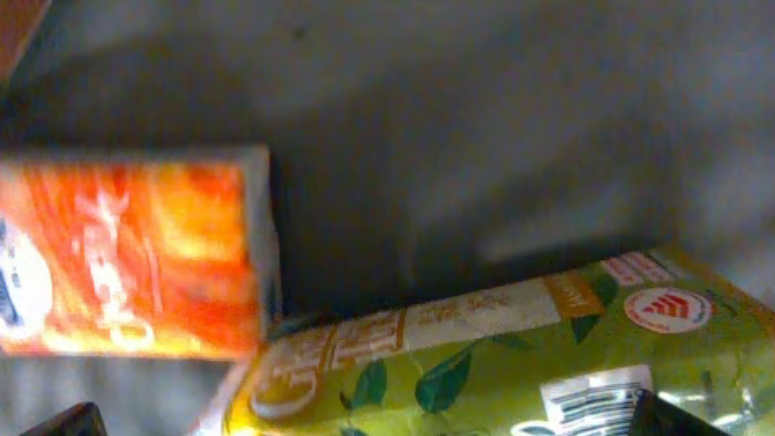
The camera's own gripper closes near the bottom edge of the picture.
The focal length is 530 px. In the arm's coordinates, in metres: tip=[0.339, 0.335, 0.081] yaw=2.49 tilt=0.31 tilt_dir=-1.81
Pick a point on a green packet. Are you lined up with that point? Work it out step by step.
Green packet: at (444, 405)
Where the gripper would land: (378, 390)
Gap right in the image ≈ 0.014 m
Gap up in the image ≈ 0.000 m
Image right, in the arm's axes = (cos(yaw), sin(yaw)) = (cos(2.49), sin(2.49)) = (-0.795, 0.606)
Image up, in the arm's axes = (-sin(yaw), cos(yaw)) = (-0.606, -0.795)
Move = gap right × image right + gap up × image up = 0.014 × (-0.795, 0.606) + 0.000 × (-0.606, -0.795) = (-0.011, 0.008) m
Target = tip + move = (0.339, 0.335) + (-0.011, 0.008) = (0.328, 0.343) m
Length of the move = √((-0.011)² + 0.008²) = 0.014 m
Lined up (within 0.02 m)? 0.014 < 0.02, so yes
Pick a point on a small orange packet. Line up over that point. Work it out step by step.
Small orange packet: at (122, 248)
Where the gripper would land: (378, 390)
Gap right in the image ≈ -0.065 m
Gap up in the image ≈ 0.024 m
Image right, in the arm's axes = (cos(yaw), sin(yaw)) = (cos(2.49), sin(2.49)) = (-0.795, 0.606)
Image up, in the arm's axes = (-sin(yaw), cos(yaw)) = (-0.606, -0.795)
Move = gap right × image right + gap up × image up = -0.065 × (-0.795, 0.606) + 0.024 × (-0.606, -0.795) = (0.037, -0.058) m
Target = tip + move = (0.339, 0.335) + (0.037, -0.058) = (0.376, 0.277) m
Length of the move = √(0.037² + (-0.058)²) = 0.069 m
Lined up already (within 0.02 m)? 0.069 ≥ 0.02, so no
